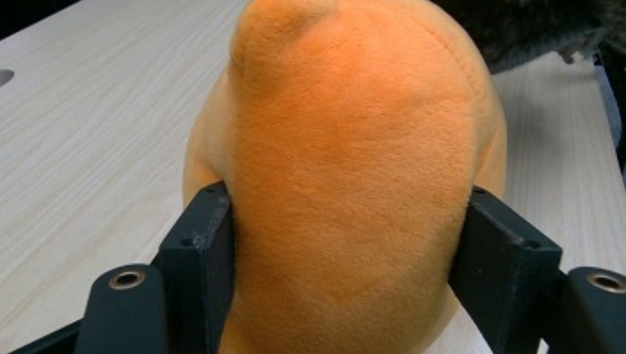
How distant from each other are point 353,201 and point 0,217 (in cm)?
24.8

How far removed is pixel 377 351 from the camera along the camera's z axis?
0.088 metres

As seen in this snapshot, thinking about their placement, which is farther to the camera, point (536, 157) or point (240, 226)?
point (536, 157)

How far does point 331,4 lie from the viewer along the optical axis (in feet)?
0.275

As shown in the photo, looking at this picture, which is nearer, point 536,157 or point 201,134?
point 201,134

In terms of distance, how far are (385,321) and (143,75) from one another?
332 millimetres

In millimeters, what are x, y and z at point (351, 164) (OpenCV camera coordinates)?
(8, -3, 81)

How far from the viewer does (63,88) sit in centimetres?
34.2

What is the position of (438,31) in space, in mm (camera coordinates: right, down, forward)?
(29, -34, 91)

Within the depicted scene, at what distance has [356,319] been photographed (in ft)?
0.279

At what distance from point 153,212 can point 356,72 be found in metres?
0.177

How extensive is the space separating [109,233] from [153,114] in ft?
0.381

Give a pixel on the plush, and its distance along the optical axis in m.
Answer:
[347,173], 0.081 m

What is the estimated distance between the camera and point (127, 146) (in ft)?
0.885

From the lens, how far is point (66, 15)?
490mm

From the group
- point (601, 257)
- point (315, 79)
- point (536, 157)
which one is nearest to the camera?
point (315, 79)

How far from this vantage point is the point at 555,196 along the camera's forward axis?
0.205 metres

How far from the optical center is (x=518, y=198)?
0.205 m
